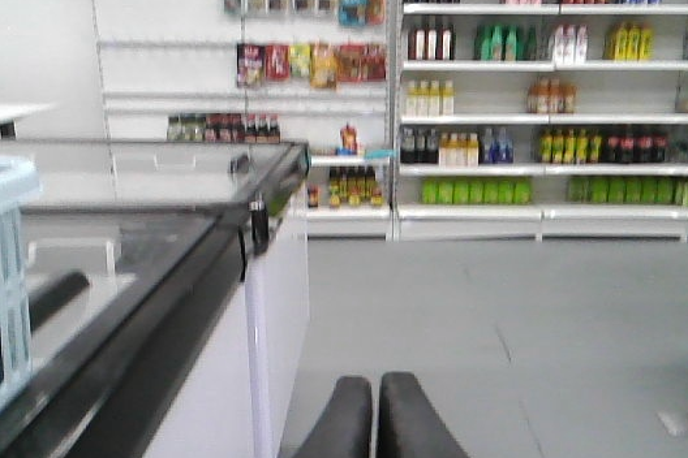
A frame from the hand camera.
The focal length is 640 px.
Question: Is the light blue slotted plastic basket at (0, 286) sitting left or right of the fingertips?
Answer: left

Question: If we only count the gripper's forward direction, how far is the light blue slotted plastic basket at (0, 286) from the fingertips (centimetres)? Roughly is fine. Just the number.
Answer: 27

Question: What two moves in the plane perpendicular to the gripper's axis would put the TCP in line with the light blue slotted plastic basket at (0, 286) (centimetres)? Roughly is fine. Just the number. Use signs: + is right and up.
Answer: [-23, -9]

